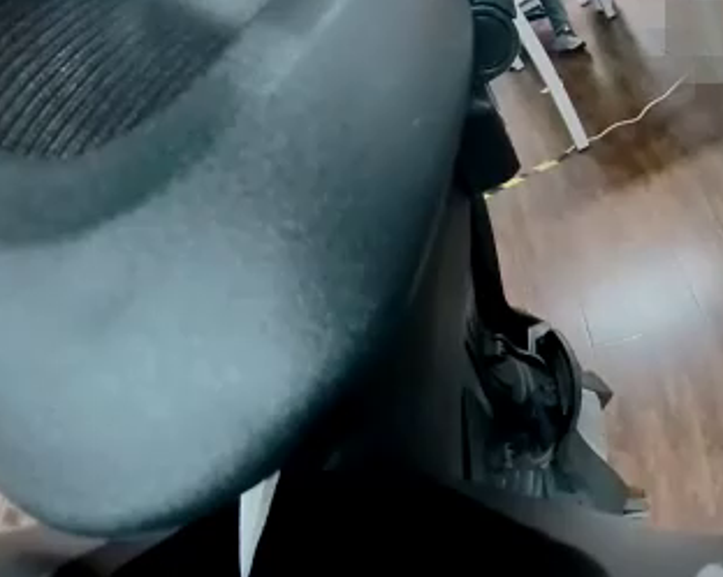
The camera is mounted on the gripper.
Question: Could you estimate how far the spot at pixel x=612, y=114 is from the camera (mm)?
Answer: approximately 1345 millimeters

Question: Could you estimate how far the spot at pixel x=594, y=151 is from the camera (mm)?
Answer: approximately 1321 millimeters

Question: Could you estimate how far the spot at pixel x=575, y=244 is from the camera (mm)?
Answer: approximately 1177 millimeters

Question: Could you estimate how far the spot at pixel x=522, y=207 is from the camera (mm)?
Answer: approximately 1461 millimeters

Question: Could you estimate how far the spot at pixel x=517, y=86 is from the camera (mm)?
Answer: approximately 1998 millimeters

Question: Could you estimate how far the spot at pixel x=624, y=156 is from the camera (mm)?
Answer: approximately 1200 millimeters

